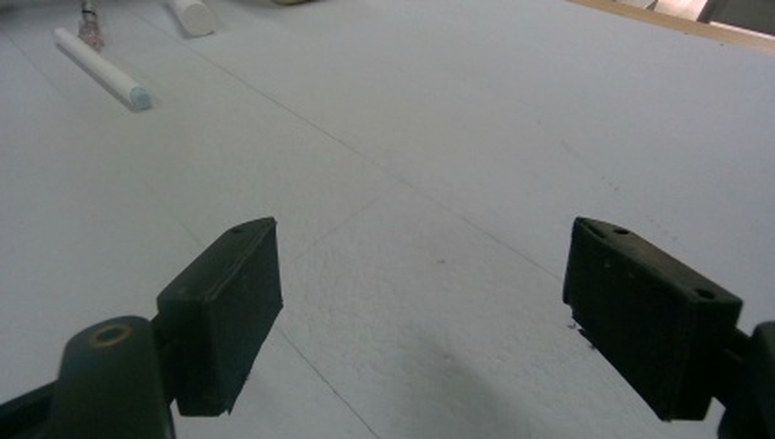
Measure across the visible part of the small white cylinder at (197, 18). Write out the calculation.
Real span ≈ 2.5 cm
Edge pixels: (180, 18), (214, 18)
Span in pixels = 214 - 180 = 34 px
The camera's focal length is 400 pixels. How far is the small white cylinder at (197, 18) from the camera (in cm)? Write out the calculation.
Distance from the camera = focal length × real span / span in pixels = 400 × 2.5 / 34 = 29.4 cm
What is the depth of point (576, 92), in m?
0.261
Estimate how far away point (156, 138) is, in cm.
22.7
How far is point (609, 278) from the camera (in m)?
0.083
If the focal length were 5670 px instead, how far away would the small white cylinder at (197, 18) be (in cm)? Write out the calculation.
Distance from the camera = focal length × real span / span in pixels = 5670 × 2.5 / 34 = 416.9 cm
